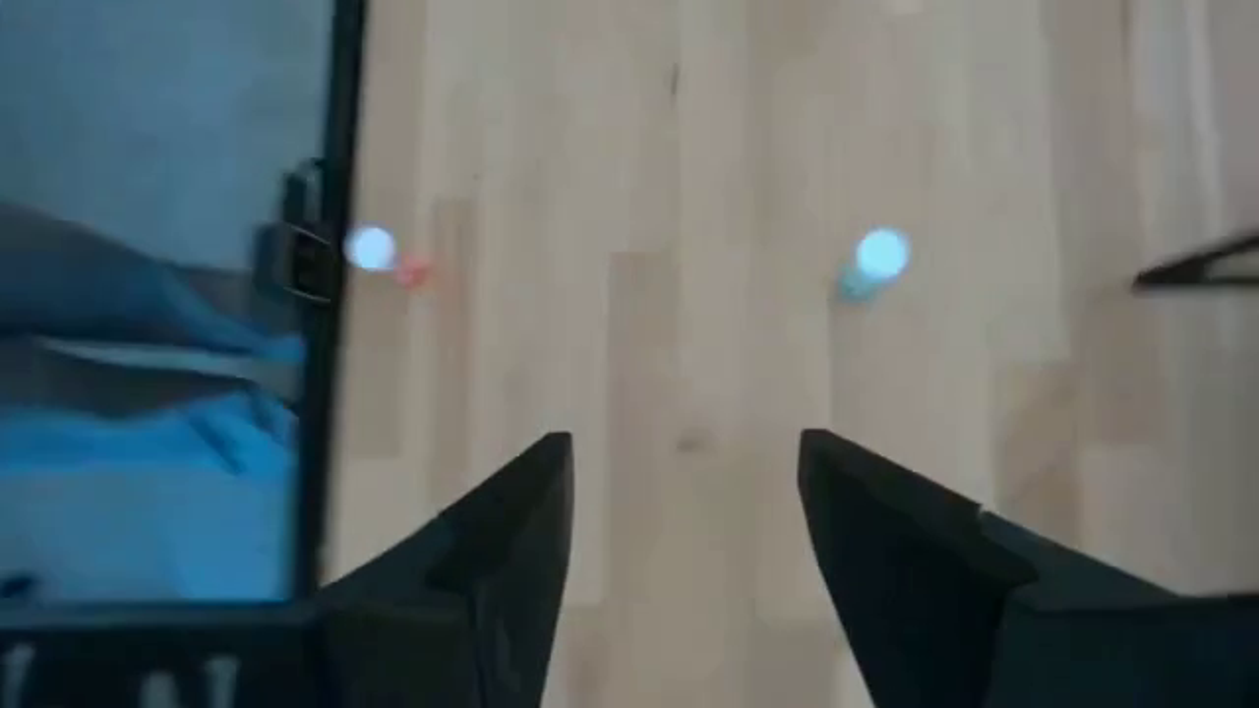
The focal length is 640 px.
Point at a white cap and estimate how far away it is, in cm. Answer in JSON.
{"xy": [368, 244], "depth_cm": 38.7}
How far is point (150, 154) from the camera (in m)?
1.39
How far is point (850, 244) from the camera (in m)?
0.41
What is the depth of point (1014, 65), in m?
0.41
